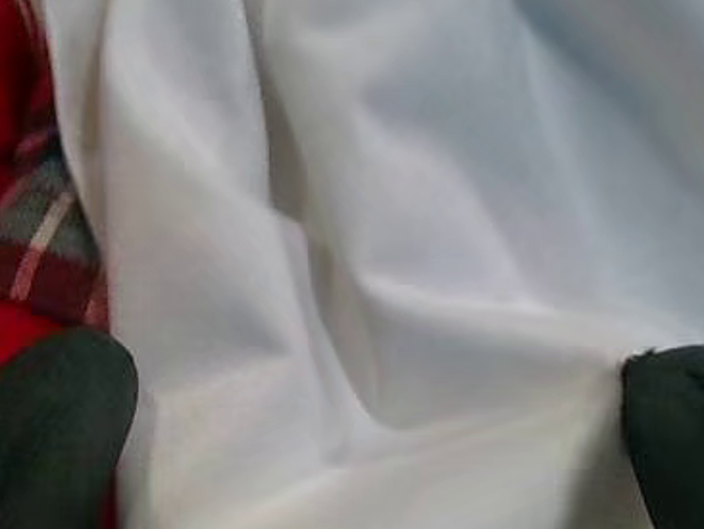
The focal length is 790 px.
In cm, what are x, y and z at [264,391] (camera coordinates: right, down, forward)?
(-1.1, 1.6, 9.8)

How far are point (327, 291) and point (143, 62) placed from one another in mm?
42

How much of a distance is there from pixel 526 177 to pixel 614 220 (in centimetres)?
1.6

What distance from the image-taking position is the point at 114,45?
114 millimetres

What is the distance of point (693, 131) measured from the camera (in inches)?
4.91

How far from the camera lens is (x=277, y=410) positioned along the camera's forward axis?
97mm

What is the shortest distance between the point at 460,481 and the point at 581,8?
0.075 m

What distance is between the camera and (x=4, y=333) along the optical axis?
118mm

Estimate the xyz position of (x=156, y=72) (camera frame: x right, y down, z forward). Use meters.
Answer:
(-0.028, -0.027, 0.113)

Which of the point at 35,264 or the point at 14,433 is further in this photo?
the point at 35,264

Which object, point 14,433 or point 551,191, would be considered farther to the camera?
point 551,191

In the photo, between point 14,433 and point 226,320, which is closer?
point 14,433

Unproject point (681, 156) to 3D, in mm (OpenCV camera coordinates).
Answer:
(51, -17, 126)

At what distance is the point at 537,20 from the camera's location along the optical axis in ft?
0.413

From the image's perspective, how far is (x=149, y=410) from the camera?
97mm

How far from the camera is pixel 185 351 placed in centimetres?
10.0

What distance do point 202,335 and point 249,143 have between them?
0.094ft

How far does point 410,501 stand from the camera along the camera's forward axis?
3.60 inches

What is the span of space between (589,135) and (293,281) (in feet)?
0.177

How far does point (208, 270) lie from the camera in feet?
0.334

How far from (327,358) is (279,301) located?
11mm
